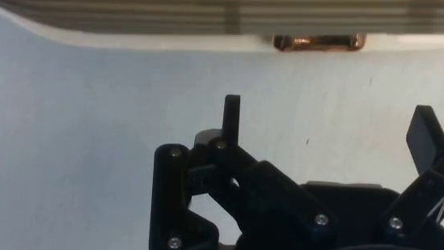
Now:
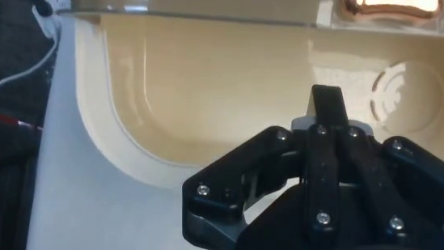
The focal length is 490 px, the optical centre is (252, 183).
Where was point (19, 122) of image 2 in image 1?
out of view
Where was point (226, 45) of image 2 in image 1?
out of view
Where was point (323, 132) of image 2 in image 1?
moved
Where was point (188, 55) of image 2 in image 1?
out of view
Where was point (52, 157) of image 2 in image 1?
out of view
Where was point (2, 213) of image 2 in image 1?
out of view
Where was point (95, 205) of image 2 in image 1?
[26, 60]
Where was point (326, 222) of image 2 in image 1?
moved
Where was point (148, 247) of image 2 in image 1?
[103, 111]
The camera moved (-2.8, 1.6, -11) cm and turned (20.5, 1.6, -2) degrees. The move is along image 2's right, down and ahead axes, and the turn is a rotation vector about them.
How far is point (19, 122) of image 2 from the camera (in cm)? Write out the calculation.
Same point in image 1: out of view, so can't triangulate
Depth by eye ≈ 128.8 cm
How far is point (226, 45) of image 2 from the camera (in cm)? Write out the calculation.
Same point in image 1: out of view, so can't triangulate
Depth by eye ≈ 47.7 cm
